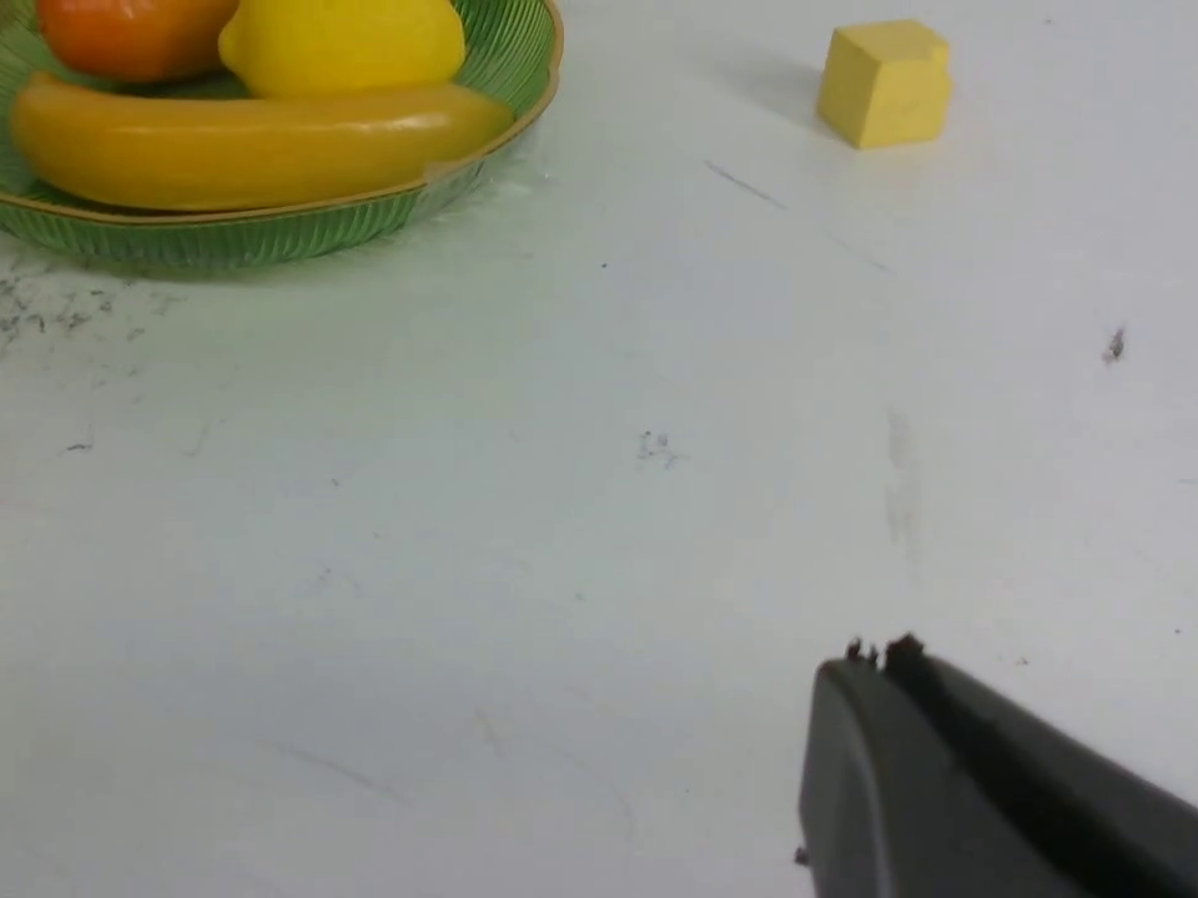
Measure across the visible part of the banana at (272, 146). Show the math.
Actual size ≈ 15.7 cm
Endpoints: (13, 139), (472, 152)
Apparent size = √((472 − 13)² + (152 − 139)²) = 459 px
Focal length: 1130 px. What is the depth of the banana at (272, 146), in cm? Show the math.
Depth = focal length × actual size ÷ apparent size = 1130 × 15.7 ÷ 459 = 38.7 cm
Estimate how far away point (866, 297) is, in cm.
36.0
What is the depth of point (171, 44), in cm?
43.2
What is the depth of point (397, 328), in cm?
35.4
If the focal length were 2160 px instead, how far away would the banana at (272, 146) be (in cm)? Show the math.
Depth = focal length × actual size ÷ apparent size = 2160 × 15.7 ÷ 459 = 73.9 cm
